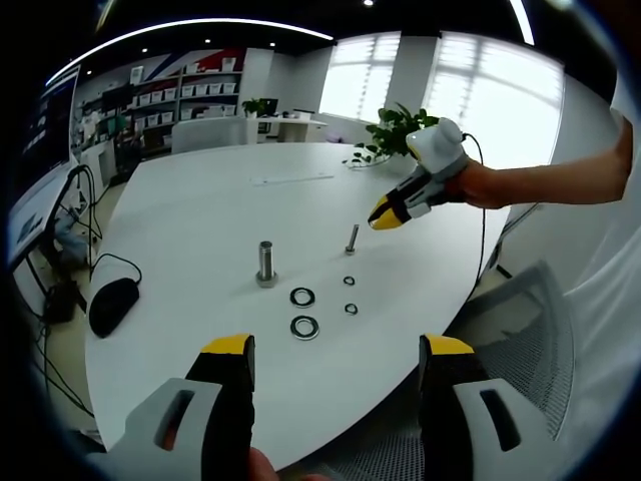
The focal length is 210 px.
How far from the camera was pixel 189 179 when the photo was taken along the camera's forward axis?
55.6cm

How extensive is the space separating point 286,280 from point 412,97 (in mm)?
3372

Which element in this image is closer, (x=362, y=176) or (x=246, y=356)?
(x=246, y=356)

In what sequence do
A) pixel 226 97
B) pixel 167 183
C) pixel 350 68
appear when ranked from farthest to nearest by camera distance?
1. pixel 226 97
2. pixel 350 68
3. pixel 167 183

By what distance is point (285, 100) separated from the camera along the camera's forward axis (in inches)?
189.96

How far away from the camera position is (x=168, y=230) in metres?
0.344

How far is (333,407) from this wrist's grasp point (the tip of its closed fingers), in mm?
128

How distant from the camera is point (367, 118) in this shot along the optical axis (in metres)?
3.319

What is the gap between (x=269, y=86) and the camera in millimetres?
4212

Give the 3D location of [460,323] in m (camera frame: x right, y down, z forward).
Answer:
(0.228, 0.138, 0.305)

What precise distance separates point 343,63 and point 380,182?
167.80 inches

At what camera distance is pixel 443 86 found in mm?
2050

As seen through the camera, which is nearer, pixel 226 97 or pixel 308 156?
pixel 308 156

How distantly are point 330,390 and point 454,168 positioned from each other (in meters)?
0.320

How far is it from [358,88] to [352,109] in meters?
0.464

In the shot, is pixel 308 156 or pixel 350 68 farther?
pixel 350 68

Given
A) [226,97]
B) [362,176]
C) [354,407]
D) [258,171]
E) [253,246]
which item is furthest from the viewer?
[226,97]

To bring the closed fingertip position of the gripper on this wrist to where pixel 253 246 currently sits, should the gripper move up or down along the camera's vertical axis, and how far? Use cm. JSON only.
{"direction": "up", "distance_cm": 5.7}

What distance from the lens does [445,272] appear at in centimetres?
40.4

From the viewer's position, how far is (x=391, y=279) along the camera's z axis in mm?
358

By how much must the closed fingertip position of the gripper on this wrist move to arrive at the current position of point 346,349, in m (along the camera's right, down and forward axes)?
(0.015, 0.070, 0.123)

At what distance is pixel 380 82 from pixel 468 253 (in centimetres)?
372.0

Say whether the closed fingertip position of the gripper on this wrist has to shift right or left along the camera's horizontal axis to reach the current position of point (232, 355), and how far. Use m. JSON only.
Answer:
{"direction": "left", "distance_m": 0.049}

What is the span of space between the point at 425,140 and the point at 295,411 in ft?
1.182

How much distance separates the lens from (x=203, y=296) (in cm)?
25.5

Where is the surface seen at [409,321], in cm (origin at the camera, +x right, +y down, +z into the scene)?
(11.7, 11.4, 28.8)

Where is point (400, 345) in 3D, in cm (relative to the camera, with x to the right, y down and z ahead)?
(9.3, 13.6, 25.3)
